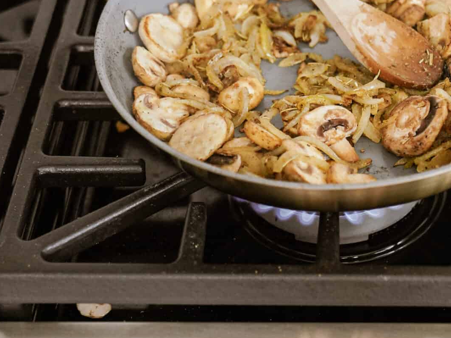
Prompt: Looking at this photo, what's the depth of the wooden spoon located at [337, 6]? [metres] Leave out the unit.
Response: 0.736

Prompt: How far from the camera would you say the burner cap located at [352, 229] is? [metres] Leave out the unit.
Response: 0.665

Prompt: Is the spot at [261, 14] located more distant from the camera compared to the spot at [372, 337]? Yes or no?
Response: Yes.

